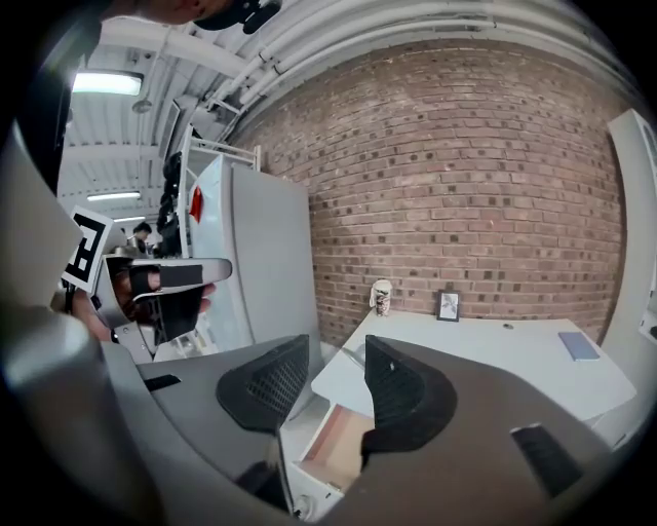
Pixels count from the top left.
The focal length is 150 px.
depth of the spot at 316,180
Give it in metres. Depth: 0.930 m.
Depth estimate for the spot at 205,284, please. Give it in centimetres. The camera is 13.9 cm from the spot at 205,284.
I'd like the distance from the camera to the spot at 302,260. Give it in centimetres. 88.9 cm from the camera.
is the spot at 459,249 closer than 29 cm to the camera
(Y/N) N
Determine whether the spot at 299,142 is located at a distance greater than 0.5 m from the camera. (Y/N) Y
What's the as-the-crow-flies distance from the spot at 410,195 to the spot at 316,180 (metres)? It comes to 0.580 m.
